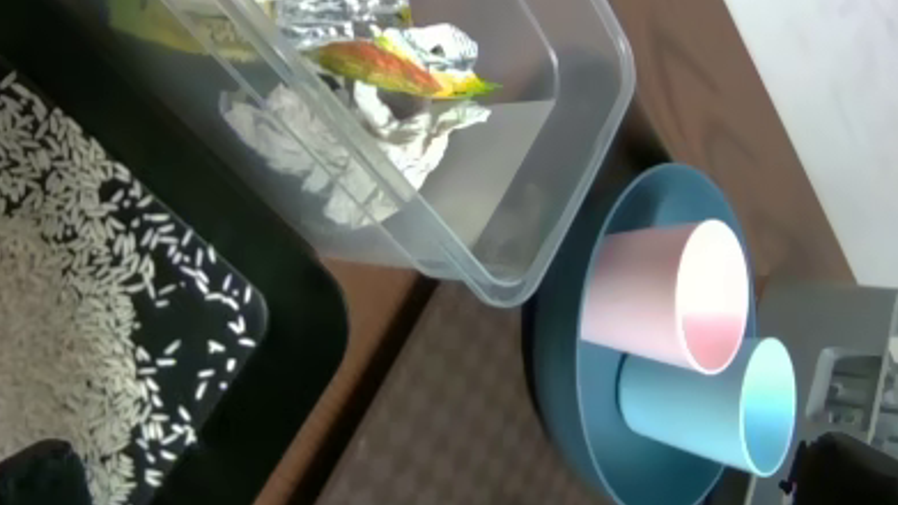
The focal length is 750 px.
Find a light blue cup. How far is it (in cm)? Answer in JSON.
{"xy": [722, 416], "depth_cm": 39.7}
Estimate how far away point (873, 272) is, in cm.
77.8
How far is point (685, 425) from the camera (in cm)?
41.7
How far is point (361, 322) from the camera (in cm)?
33.1
